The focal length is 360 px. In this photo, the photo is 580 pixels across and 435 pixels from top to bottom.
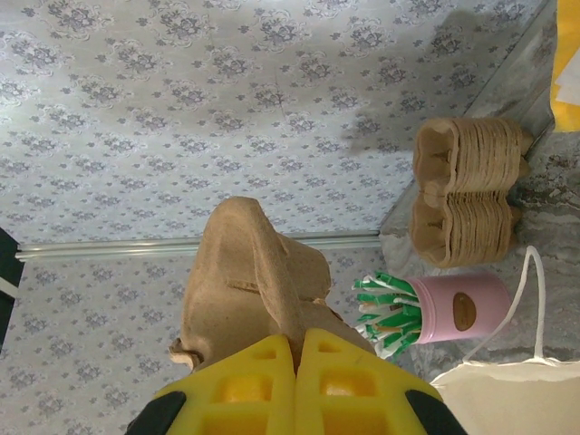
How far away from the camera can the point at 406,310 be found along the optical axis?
0.523 m

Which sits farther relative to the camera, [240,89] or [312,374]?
[240,89]

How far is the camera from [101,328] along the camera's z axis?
32.73 inches

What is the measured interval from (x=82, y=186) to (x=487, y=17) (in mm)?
771

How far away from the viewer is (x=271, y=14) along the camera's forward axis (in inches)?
18.30

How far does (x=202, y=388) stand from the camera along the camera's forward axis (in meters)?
0.065

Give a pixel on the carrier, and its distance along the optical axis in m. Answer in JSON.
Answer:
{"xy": [245, 272], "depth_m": 0.132}

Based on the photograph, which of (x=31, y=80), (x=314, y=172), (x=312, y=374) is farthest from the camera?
(x=314, y=172)

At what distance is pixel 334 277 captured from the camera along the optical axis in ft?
3.257

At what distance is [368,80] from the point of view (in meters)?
0.576

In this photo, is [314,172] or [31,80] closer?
[31,80]

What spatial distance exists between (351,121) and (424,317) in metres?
0.362

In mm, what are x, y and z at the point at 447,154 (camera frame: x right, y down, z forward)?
(239, -97, 541)

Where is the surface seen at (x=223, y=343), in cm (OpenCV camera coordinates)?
(-2.6, 4.7, 13.3)

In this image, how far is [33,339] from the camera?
0.798m

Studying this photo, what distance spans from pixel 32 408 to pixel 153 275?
1.176 ft

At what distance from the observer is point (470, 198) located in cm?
49.4

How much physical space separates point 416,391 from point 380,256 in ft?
3.344
